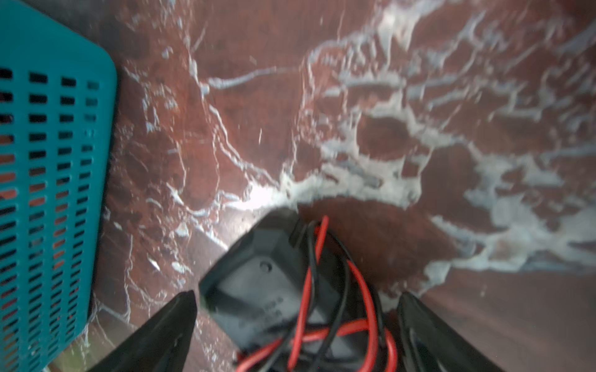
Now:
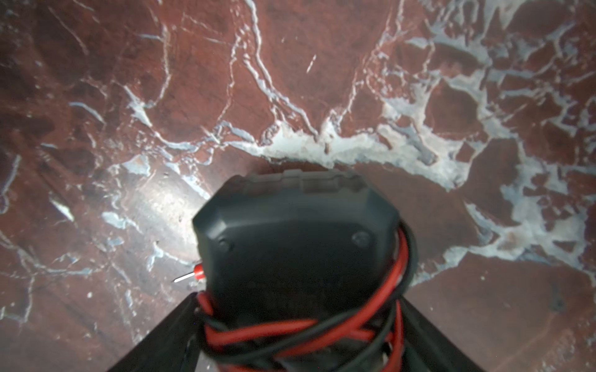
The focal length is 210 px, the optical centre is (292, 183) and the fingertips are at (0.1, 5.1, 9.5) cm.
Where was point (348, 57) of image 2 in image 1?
[283, 123]
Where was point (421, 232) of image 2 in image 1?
[391, 252]
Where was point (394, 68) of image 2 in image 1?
[319, 118]
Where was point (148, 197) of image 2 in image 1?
[191, 250]
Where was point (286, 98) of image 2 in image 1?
[251, 164]
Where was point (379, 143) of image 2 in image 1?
[327, 180]
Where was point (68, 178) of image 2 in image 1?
[153, 244]
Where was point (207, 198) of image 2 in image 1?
[222, 245]
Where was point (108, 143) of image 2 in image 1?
[166, 219]
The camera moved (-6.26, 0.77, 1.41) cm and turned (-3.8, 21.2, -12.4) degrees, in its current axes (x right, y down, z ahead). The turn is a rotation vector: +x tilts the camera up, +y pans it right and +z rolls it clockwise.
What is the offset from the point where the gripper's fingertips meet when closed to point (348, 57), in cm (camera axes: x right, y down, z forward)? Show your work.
Same point in image 1: (283, 123)
Lens distortion: small
Without the rotation = (283, 123) rotated by (3.8, -21.2, 12.4) degrees = (216, 93)
Parallax in x = 216 − 348 = -132 px
Pixels from centre = 216 − 292 = -76 px
Depth = (focal length × move right − pixels from centre × move ahead) ÷ parallax = (210 × (-6.26) − (-76) × 1.41) ÷ (-132) = (-1314.6 − (-107.16)) ÷ (-132) = -1207.44 ÷ (-132) = 9.1 cm
Right of the camera ≈ 2.4 cm
Down from the camera ≈ -5.1 cm
From the fingertips = (right, down, depth) − fingertips = (2.4, -5.1, 9.1) − (0.1, 5.1, 9.5) = (2.3, -10.2, -0.4) cm
Would closing now pinch that exact spot? no
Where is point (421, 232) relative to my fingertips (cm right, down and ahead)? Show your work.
Same point in image 1: (391, 252)
Lens distortion: small
Without the rotation = (391, 252) rotated by (3.8, -21.2, 12.4) degrees = (293, 242)
Parallax in x = 293 − 421 = -128 px
Pixels from centre = 293 − 292 = 1 px
Depth = (focal length × move right − pixels from centre × move ahead) ÷ parallax = (210 × (-6.26) − 1 × 1.41) ÷ (-128) = (-1314.6 − 1.41) ÷ (-128) = -1316.01 ÷ (-128) = 10.3 cm
Right of the camera ≈ 6.4 cm
Down from the camera ≈ 2.2 cm
From the fingertips = (right, down, depth) − fingertips = (6.4, 2.2, 10.3) − (0.1, 5.1, 9.5) = (6.3, -2.9, 0.8) cm
Would closing now pinch that exact spot? no
